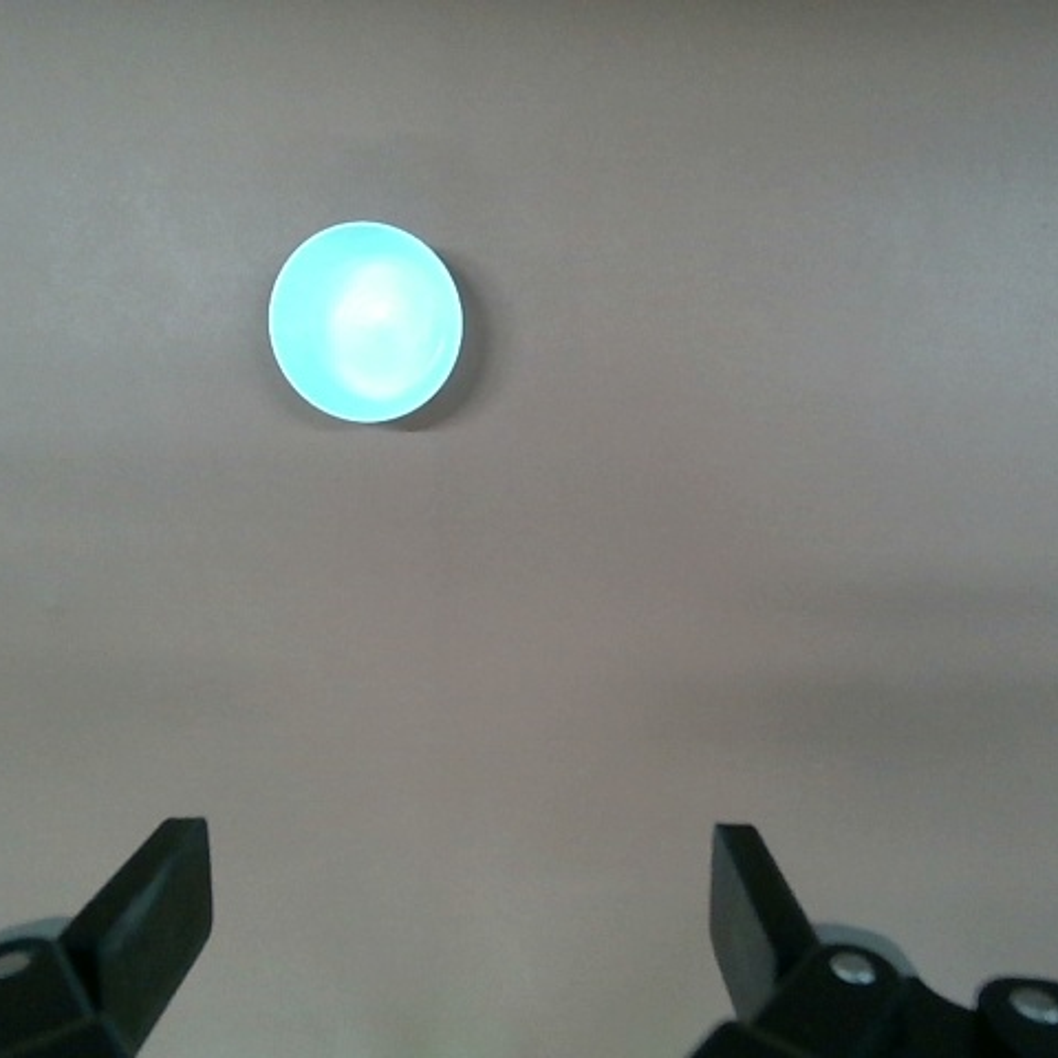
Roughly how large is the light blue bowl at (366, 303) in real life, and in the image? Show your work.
True size ≈ 12.1 cm
Edges: (365, 223), (365, 422)
Size in the image = 422 - 223 = 199 px
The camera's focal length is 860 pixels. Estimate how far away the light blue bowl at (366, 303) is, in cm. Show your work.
Depth = focal length × true size / size in the image = 860 × 12.1 / 199 = 52.3 cm
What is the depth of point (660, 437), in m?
0.57
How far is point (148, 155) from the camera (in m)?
0.55
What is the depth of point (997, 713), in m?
0.59
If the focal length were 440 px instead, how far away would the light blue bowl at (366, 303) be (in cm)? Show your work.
Depth = focal length × true size / size in the image = 440 × 12.1 / 199 = 26.8 cm
